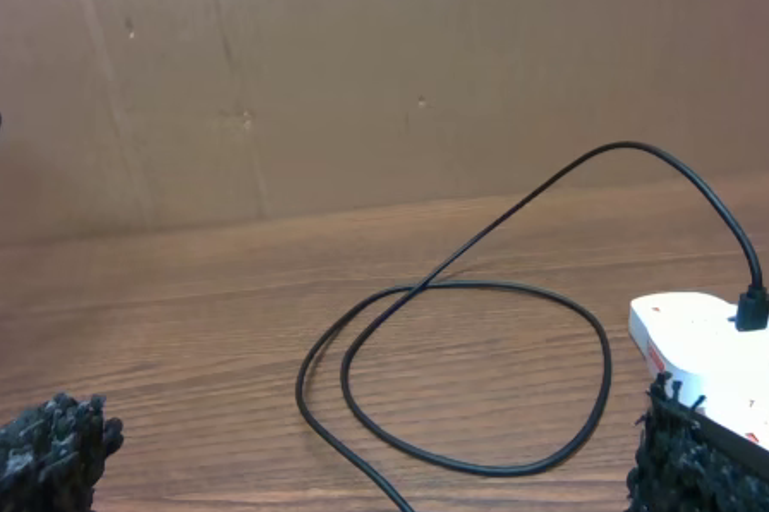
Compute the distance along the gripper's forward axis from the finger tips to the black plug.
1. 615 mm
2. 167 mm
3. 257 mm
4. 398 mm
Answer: 2
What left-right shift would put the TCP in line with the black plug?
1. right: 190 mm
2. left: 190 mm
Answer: 1
